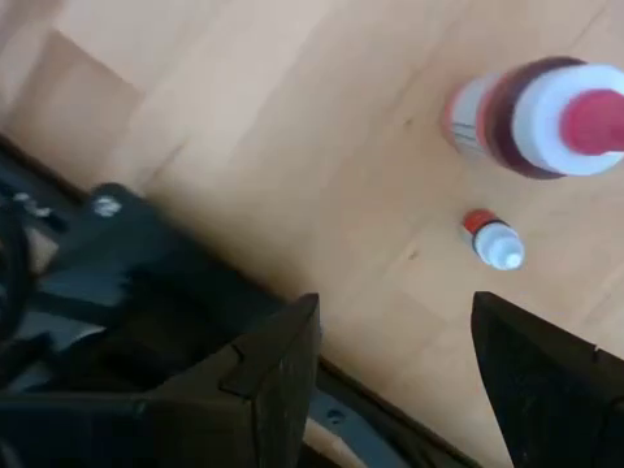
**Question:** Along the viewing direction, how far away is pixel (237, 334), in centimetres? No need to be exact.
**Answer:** 20 cm

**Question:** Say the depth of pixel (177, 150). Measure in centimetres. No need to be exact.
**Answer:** 20 cm

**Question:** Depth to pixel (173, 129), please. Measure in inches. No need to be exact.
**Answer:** 8 in

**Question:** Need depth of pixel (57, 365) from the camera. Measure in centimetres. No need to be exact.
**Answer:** 14 cm

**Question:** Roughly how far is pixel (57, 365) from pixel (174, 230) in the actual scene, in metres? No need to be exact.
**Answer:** 0.07 m

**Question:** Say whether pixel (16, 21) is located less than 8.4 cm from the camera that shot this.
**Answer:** no

